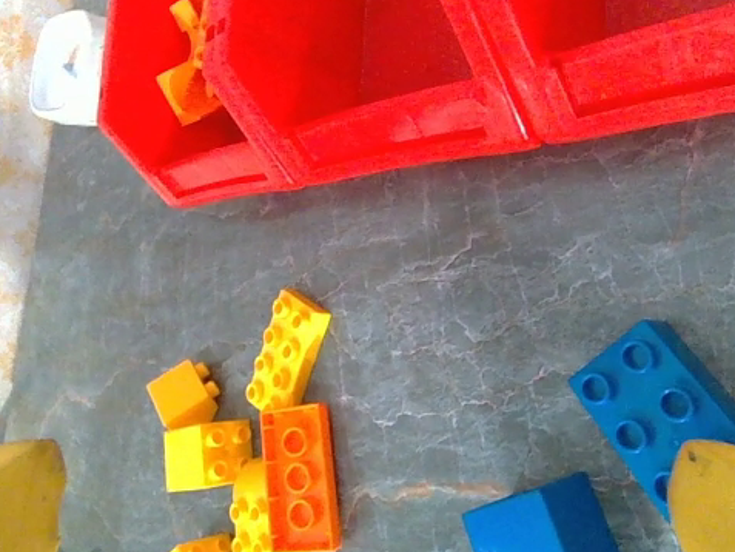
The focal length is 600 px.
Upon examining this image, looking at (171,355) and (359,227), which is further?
(171,355)

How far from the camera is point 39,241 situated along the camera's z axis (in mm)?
613

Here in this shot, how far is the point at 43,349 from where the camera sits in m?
0.57

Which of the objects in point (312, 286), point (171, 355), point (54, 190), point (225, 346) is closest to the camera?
point (312, 286)

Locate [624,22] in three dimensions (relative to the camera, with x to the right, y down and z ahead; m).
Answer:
(0.088, -0.087, 0.201)

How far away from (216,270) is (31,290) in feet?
1.14

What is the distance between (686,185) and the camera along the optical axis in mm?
188

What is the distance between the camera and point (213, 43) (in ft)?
0.80

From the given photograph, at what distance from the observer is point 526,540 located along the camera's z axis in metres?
0.18

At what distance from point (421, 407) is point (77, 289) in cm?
39.0

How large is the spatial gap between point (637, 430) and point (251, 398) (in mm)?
197

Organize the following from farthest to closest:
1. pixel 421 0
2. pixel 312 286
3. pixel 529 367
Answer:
1. pixel 312 286
2. pixel 421 0
3. pixel 529 367

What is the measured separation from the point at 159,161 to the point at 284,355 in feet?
0.45

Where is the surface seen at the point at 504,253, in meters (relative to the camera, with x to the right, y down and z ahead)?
(0.053, -0.009, 0.233)

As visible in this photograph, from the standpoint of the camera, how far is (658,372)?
0.17 metres

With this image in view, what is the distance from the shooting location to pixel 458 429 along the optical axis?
24.2 cm

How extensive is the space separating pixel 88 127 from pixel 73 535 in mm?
349

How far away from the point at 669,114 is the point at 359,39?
169mm

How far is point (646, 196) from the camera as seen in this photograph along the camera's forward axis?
19.7 cm

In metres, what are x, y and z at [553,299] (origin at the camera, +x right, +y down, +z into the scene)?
(0.067, 0.008, 0.217)

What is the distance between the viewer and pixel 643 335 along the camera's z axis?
6.95 inches

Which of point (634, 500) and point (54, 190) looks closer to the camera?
point (634, 500)

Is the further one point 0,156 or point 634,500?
point 0,156
